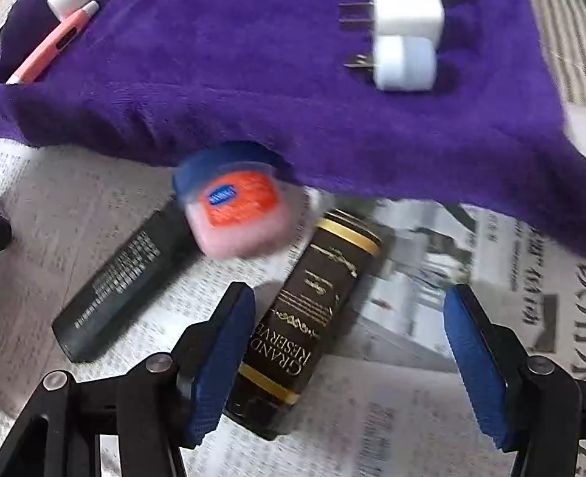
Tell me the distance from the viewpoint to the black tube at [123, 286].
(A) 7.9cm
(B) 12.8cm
(B)
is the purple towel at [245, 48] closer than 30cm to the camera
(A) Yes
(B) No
(A)
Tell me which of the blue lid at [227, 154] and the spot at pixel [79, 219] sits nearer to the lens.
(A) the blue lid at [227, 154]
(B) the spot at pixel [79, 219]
(A)
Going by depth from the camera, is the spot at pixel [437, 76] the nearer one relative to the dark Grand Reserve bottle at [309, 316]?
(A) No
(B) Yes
(A)
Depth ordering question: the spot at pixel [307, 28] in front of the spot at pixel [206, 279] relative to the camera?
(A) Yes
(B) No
(B)
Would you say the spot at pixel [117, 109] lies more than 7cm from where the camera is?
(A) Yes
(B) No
(A)
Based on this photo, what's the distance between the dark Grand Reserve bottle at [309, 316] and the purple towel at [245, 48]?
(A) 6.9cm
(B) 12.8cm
(B)
